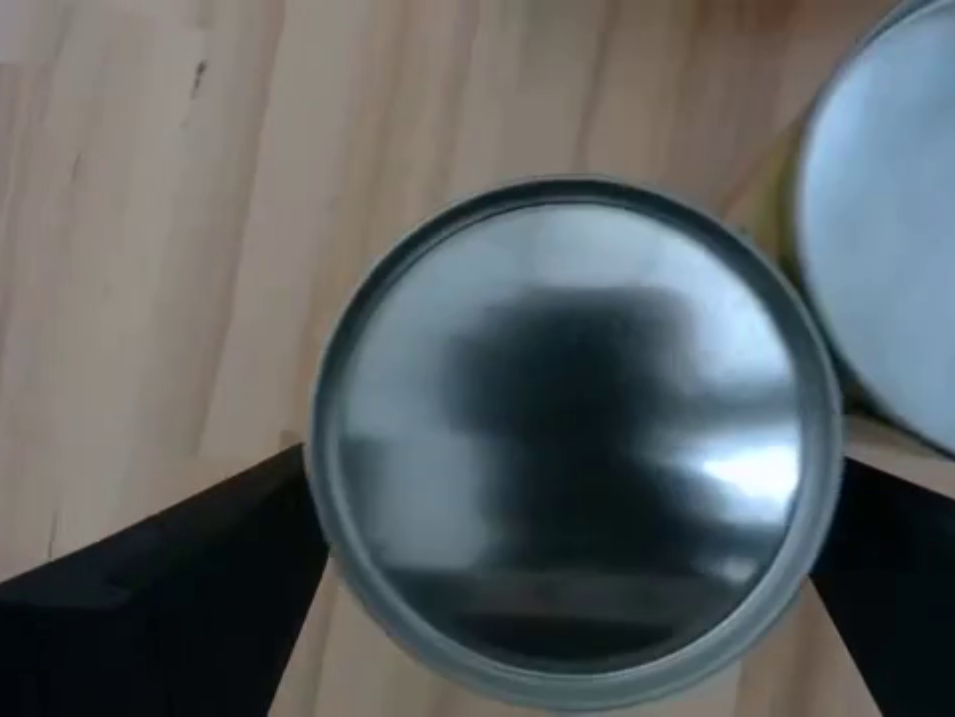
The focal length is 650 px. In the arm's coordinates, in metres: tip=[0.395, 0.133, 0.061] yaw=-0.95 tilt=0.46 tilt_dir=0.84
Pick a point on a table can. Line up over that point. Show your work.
Table can: pixel (572, 429)
Where the gripper would land: (577, 477)
Gap right in the image ≈ 0.000 m
Gap up in the image ≈ 0.007 m
Image right, in the arm's axes = (cos(yaw), sin(yaw)) = (cos(-0.95), sin(-0.95)) = (0.582, -0.813)
Image up, in the arm's axes = (-sin(yaw), cos(yaw)) = (0.813, 0.582)
Move = gap right × image right + gap up × image up = 0.000 × (0.582, -0.813) + 0.007 × (0.813, 0.582) = (0.006, 0.004) m
New position = tip + move = (0.395, 0.133) + (0.006, 0.004) = (0.401, 0.137) m
Distance to move = √(0.006² + 0.004²) = 0.007 m
Lined up to begin with (within 0.02 m)? 0.007 < 0.02, so yes
